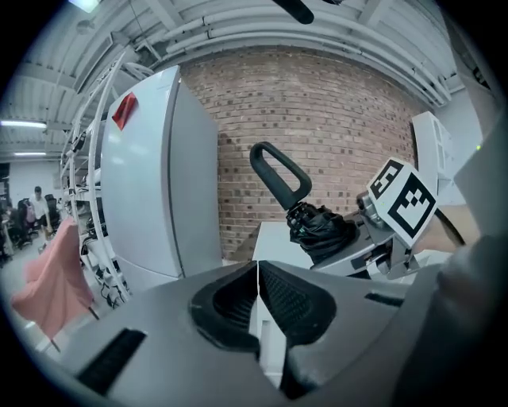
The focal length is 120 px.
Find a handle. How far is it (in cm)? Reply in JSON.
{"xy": [288, 198], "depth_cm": 18.0}
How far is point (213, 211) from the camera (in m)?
0.797
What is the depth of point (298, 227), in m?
0.171
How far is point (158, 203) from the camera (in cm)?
33.8
